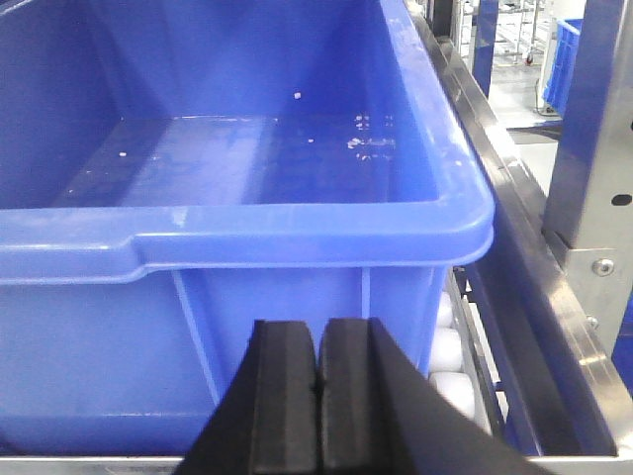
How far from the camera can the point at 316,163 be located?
1.724ft

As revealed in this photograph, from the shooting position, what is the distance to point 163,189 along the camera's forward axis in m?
0.498

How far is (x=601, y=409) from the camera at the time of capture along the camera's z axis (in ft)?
0.809

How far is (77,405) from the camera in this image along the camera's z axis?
229 millimetres

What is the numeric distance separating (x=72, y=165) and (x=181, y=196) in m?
0.131

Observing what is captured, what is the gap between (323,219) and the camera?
15.7 cm

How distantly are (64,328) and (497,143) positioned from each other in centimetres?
44.3

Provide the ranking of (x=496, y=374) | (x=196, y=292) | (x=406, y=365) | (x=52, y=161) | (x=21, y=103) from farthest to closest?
(x=52, y=161) > (x=21, y=103) > (x=496, y=374) > (x=196, y=292) > (x=406, y=365)

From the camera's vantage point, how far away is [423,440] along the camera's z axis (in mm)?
74

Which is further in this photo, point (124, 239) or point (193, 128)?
point (193, 128)

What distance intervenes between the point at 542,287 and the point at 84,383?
272mm

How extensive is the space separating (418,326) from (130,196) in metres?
0.379

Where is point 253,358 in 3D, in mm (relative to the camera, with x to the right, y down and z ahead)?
(-12, 27, 97)

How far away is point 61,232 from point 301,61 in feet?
1.556

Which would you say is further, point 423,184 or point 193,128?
point 193,128

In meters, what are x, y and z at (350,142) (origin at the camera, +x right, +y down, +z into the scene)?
(0.039, -0.090, 0.560)

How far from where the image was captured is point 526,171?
46.2 centimetres

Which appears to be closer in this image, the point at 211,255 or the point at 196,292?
the point at 211,255

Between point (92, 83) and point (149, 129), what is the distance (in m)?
0.079

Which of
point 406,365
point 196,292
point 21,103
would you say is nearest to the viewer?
point 406,365

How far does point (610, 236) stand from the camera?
323 mm

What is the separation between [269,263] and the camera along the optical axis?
0.520 ft

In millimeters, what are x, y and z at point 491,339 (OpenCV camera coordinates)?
(121, 83, 343)
